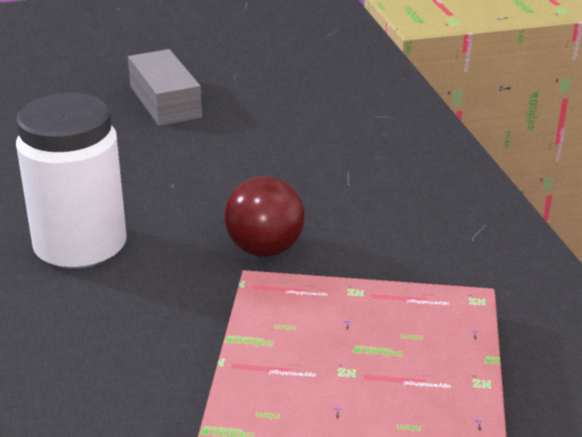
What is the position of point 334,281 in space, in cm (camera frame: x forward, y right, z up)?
(67.2, 2.8, -4.1)

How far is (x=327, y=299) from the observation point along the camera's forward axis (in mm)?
656

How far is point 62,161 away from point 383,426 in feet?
0.892

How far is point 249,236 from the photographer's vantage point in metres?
0.704

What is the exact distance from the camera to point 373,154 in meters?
0.861

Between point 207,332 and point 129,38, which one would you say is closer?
point 207,332

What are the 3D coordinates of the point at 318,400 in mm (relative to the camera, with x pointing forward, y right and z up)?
(578, 16, -102)

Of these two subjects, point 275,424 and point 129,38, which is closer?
point 275,424

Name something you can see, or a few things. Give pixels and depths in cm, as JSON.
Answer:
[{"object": "ball", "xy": [265, 216], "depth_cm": 69.8}, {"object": "block", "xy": [165, 86], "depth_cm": 89.7}]

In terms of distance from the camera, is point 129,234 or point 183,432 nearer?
point 183,432

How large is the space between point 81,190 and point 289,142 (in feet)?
0.798

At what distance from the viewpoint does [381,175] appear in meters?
0.832

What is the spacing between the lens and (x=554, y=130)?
179.9 cm

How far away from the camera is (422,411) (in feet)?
1.874

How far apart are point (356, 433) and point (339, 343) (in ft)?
0.248

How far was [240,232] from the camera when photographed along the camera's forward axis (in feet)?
2.317

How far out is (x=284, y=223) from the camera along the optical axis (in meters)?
0.703

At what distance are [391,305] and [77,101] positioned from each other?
0.253 m
